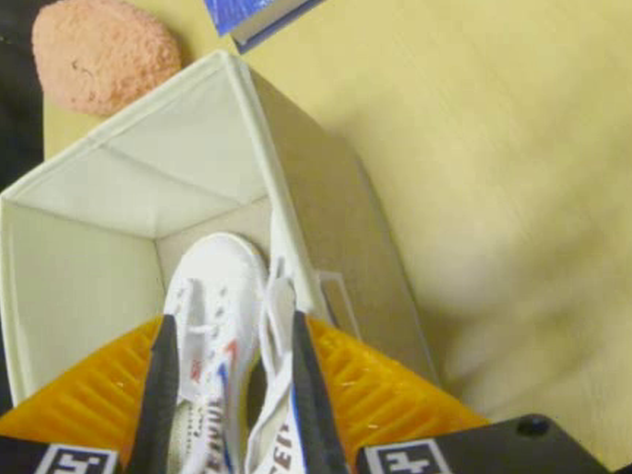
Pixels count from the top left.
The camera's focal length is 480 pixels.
1. How far from the spot at pixel [444, 328] is the spot at pixel [322, 365] in cm?
Roughly 21.6 cm in a straight line.
2. What's the 3D distance the spot at pixel [571, 242] to the spot at pixel [561, 312] in cm?
roughly 5.2 cm
3. Where along the depth axis is the spot at pixel [530, 348], counting from the camera in cm?
Around 29.3 cm.
